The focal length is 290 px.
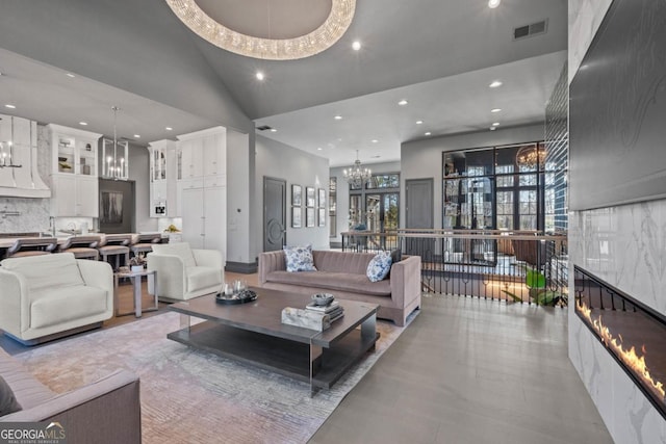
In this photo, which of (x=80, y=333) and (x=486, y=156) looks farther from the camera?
(x=486, y=156)

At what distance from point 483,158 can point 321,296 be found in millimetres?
6968

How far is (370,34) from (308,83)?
1.51 metres

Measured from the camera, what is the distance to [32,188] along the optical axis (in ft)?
20.8

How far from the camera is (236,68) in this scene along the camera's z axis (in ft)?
19.3

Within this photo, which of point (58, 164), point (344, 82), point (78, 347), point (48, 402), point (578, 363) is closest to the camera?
point (48, 402)

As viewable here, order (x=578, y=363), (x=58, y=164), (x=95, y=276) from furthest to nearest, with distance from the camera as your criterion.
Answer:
1. (x=58, y=164)
2. (x=95, y=276)
3. (x=578, y=363)

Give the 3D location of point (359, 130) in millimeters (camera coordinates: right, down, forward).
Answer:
(680, -2347, 7484)

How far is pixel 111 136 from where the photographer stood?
7605 mm

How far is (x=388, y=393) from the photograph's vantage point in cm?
210

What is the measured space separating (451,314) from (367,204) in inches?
339

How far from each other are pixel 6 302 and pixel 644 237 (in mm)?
4894

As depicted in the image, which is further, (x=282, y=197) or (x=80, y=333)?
(x=282, y=197)

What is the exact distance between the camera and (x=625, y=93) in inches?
55.9

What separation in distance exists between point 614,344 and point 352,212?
11.0 meters

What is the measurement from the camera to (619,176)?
150 cm

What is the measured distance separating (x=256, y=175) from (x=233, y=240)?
5.92 ft

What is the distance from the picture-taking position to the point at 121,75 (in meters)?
4.64

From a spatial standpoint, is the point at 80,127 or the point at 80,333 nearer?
the point at 80,333

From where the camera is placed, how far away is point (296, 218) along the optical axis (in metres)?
9.14

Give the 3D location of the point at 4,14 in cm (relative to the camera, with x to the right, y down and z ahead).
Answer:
(-395, -251, 352)

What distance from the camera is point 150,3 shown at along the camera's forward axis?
4766 millimetres

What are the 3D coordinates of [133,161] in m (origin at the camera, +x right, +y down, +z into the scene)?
(-5.81, -1.76, 8.51)
